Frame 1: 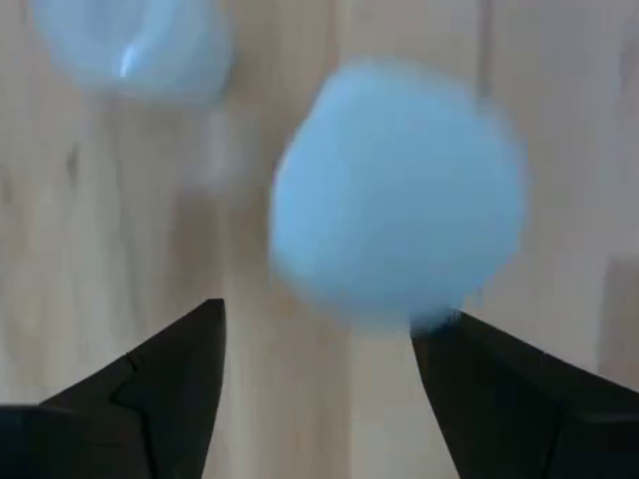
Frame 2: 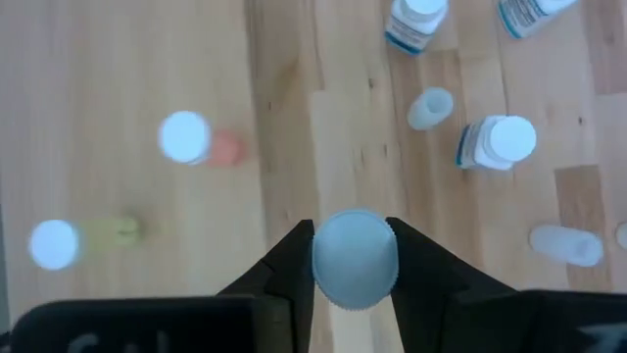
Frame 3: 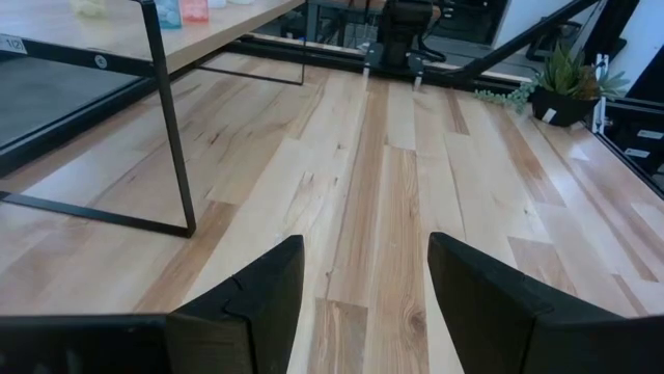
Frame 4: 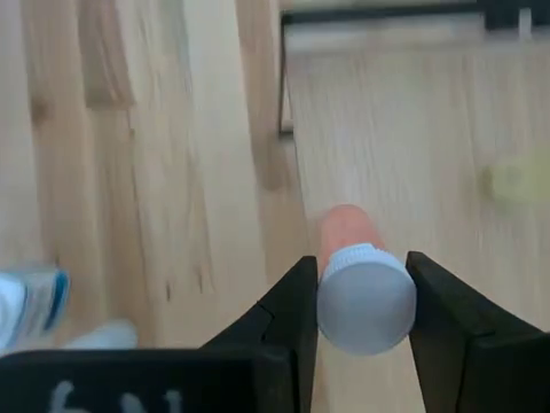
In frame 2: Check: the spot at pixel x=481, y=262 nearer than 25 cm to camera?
No
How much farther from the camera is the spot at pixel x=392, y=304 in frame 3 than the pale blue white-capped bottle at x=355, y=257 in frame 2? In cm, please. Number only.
17.2
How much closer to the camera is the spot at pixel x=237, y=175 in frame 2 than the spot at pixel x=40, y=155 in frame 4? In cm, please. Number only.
10.3
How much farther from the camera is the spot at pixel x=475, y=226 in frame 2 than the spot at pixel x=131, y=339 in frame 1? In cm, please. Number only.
19.0
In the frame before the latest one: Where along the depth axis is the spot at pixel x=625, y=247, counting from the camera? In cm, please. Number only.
34.4
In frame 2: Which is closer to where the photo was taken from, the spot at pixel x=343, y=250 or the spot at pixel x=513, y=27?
spot at pixel x=343, y=250
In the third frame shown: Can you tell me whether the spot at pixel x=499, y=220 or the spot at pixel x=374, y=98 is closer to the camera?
spot at pixel x=499, y=220
